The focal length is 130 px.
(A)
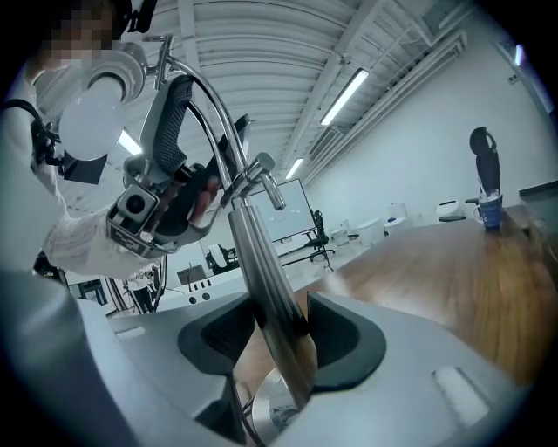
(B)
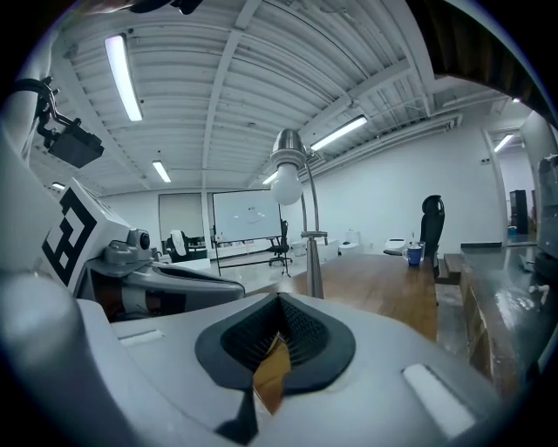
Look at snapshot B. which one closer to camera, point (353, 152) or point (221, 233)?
The closer one is point (221, 233).
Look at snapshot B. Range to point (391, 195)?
The camera is 2.25 m from point (391, 195).
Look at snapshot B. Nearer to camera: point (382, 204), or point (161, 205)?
Point (382, 204), it seems.
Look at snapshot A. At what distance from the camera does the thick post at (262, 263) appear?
Maybe 0.08 m.
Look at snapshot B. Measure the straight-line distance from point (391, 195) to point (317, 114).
I'd say 2.20 m.
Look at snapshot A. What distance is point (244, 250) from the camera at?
Close to 0.09 m.
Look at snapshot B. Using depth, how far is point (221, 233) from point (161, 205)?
Approximately 3.43 m.
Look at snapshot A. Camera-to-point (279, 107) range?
About 1.74 m from the camera.
